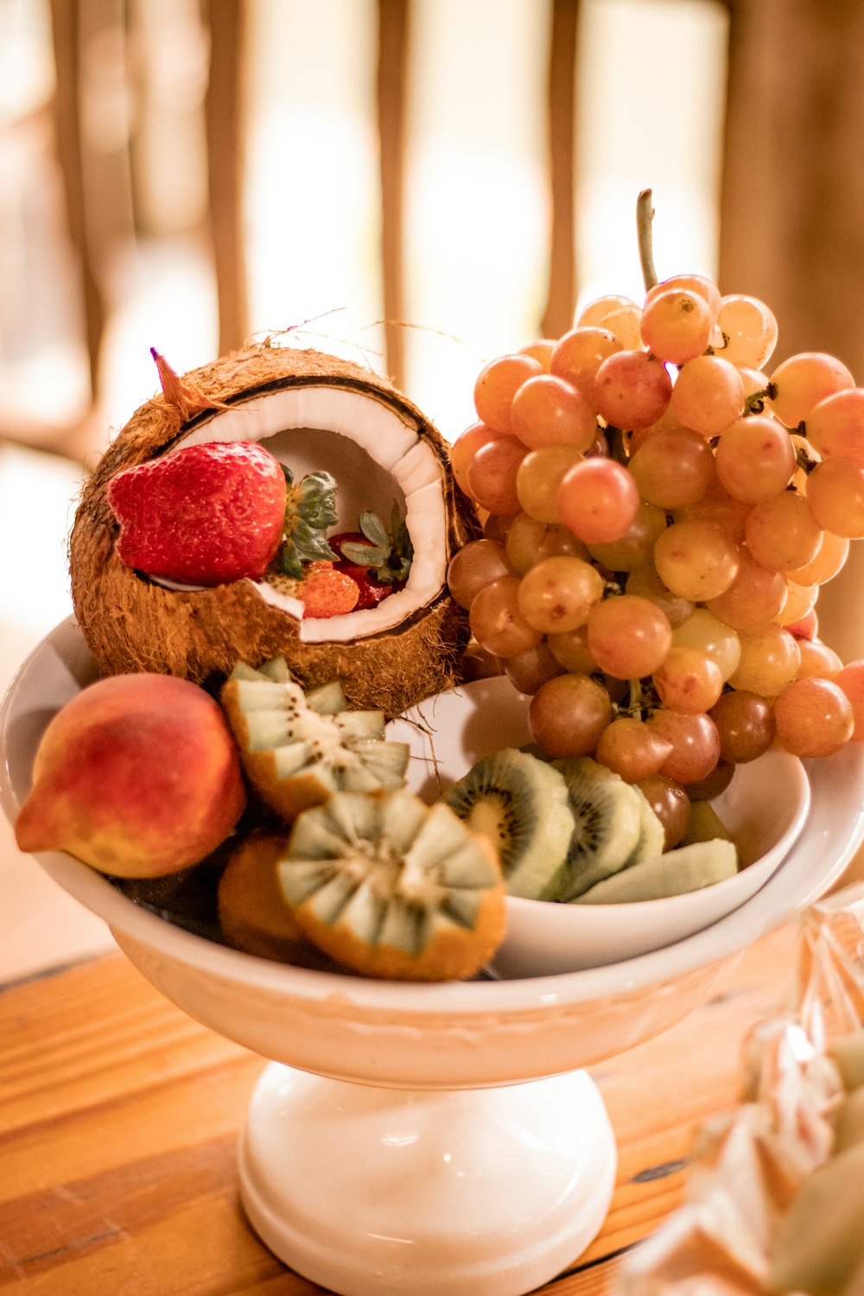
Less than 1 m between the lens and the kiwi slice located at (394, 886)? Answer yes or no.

Yes

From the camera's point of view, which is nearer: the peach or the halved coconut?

The peach

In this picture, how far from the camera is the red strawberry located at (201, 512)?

0.513 m

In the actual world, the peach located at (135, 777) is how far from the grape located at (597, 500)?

0.143 m

